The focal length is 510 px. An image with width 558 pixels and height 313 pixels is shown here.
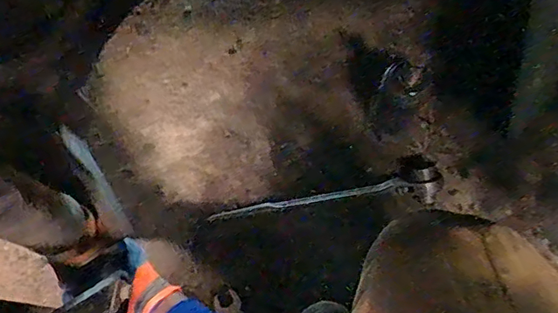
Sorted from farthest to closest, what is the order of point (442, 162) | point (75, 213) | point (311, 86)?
point (311, 86)
point (442, 162)
point (75, 213)

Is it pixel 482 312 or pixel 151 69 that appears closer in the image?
pixel 482 312

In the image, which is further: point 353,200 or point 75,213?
point 353,200

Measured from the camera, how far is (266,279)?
79.6 cm

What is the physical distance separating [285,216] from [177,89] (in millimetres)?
285

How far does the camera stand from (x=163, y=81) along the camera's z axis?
0.870 m

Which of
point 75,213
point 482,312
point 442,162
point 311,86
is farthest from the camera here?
point 311,86

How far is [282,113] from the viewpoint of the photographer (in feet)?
2.857

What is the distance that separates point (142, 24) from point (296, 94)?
302 millimetres

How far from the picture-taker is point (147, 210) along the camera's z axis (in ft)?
2.692

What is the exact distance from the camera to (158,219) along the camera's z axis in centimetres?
81.9

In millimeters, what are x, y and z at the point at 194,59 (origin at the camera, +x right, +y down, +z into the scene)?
(-147, -168, 885)

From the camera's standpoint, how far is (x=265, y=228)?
0.812 metres

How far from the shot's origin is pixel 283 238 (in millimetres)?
807

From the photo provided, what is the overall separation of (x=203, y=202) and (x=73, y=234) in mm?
347

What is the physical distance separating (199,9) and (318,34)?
233 mm

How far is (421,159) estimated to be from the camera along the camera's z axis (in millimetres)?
778

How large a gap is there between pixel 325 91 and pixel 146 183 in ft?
1.082

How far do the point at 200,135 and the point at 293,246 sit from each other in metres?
0.239

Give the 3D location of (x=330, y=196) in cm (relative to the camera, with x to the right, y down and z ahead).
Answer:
(8.0, 6.2, 79.3)

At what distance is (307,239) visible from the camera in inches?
31.43

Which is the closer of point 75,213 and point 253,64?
point 75,213

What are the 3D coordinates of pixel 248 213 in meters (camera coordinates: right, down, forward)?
(-0.049, 0.092, 0.818)
